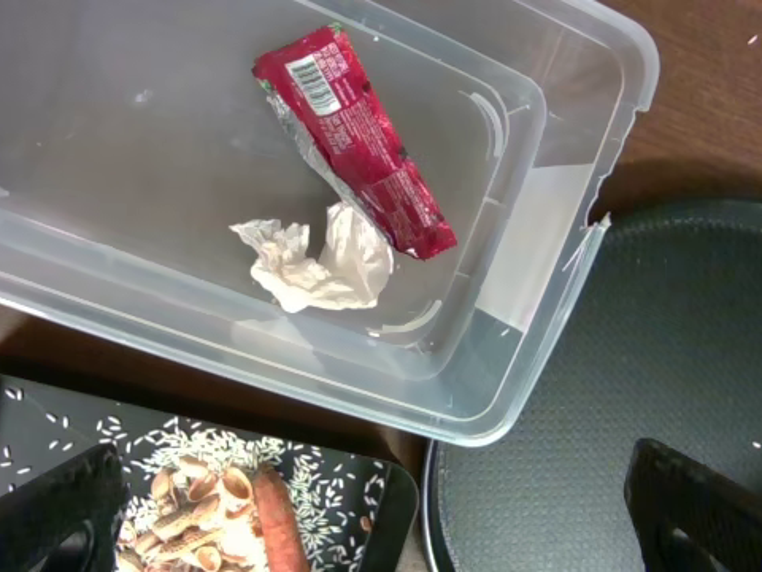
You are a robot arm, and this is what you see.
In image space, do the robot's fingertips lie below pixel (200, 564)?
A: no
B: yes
A
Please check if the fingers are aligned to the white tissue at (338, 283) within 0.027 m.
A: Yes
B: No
B
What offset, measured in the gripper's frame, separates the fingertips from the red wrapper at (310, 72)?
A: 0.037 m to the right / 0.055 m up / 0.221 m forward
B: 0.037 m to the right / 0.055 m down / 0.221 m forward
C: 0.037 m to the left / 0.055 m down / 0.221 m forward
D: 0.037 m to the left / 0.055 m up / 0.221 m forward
D
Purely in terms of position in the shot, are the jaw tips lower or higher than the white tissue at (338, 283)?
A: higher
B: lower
B
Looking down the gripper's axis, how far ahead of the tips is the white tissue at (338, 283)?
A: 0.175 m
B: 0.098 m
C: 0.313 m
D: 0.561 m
A
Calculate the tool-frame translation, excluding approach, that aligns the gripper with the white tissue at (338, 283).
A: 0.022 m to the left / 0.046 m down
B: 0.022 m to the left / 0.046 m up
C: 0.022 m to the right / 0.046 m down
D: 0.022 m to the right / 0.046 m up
A
